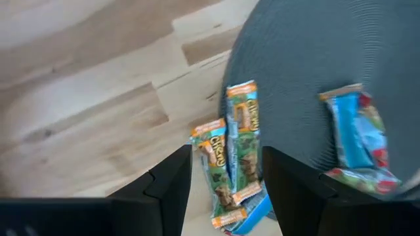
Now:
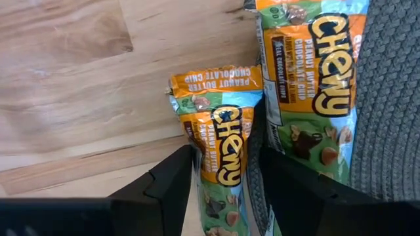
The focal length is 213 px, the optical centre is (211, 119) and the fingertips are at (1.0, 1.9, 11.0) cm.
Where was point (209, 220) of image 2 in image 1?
[215, 184]
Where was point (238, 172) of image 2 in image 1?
[223, 160]
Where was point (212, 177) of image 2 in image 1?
[214, 164]
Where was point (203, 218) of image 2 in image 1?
[212, 184]
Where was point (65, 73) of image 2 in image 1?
[138, 136]
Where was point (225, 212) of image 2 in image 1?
[221, 177]
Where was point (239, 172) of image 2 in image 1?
[224, 159]
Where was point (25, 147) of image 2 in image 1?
[119, 174]
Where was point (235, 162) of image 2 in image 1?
[221, 156]
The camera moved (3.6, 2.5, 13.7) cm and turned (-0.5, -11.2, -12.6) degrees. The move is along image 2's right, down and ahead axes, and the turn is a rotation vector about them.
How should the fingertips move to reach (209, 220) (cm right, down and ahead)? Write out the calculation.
Match in image 1: (215, 184)
Lens distortion: small
With the camera's turn undone = (215, 184) rotated by (0.5, 11.2, 12.6) degrees = (242, 187)
Parallax in x = 242 - 209 = 33 px
Pixels from centre = 242 - 211 = 31 px
Depth = (focal length * move right - pixels from centre * move ahead) / parallax = (213 * 3.6 - 31 * 13.7) / 33 = (766.8 - 424.7) / 33 = 342.1 / 33 = 10.4 cm
Right of the camera = (x - centre x) * depth / focal length = (209 - 211) * 10.4 / 213 = -0.1 cm
Down from the camera = (y - centre y) * depth / focal length = (220 - 119) * 10.4 / 213 = 4.9 cm
Offset = (right, down, depth) - fingertips = (-0.1, 4.9, 10.4) - (1.0, 1.9, 11.0) = (-1.1, 3.0, -0.6) cm
Would closing now pinch that exact spot? no
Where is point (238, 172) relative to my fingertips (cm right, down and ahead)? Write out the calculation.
Match in image 1: (223, 160)
Lens distortion: small, but there's too little parallax to triangulate reliably
Depth: about 9.3 cm
Right of the camera = (x - centre x) * depth / focal length = (238 - 211) * 9.3 / 213 = 1.2 cm
Down from the camera = (y - centre y) * depth / focal length = (172 - 119) * 9.3 / 213 = 2.3 cm
Offset = (right, down, depth) - fingertips = (1.2, 2.3, 9.3) - (1.0, 1.9, 11.0) = (0.2, 0.4, -1.7) cm
Would closing now pinch that exact spot? yes
